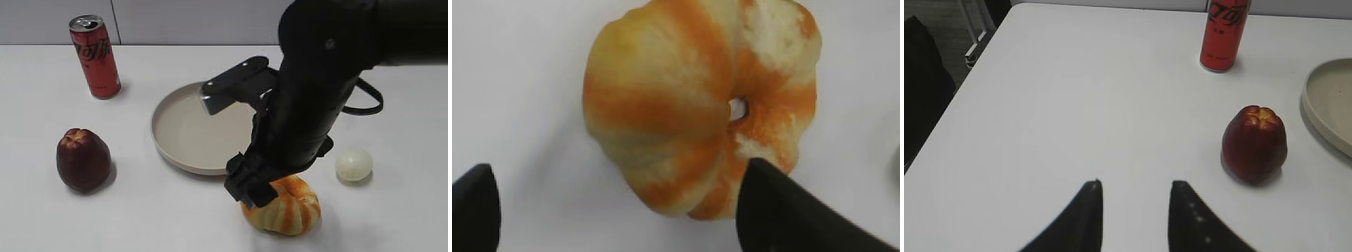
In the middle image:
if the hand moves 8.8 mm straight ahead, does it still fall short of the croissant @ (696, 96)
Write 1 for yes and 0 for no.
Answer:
1
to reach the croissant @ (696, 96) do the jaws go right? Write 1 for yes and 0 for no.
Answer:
1
